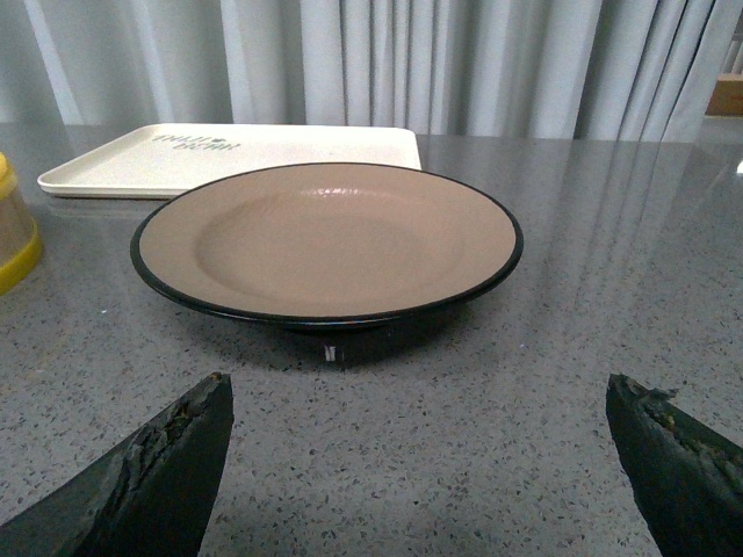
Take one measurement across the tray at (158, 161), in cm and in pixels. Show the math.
Actual size ≈ 40.7 cm
Edge pixels: (54, 168), (415, 144)
Size in the image = √((415 - 54)² + (168 - 144)²) = 362 px
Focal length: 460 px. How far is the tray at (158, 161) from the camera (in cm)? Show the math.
Depth = focal length · actual size / size in the image = 460 · 40.7 / 362 = 51.7 cm
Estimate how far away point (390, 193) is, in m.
0.35
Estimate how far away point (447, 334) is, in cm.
26.1
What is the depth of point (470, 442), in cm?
19.6
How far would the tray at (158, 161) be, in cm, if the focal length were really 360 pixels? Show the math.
Depth = focal length · actual size / size in the image = 360 · 40.7 / 362 = 40.5 cm
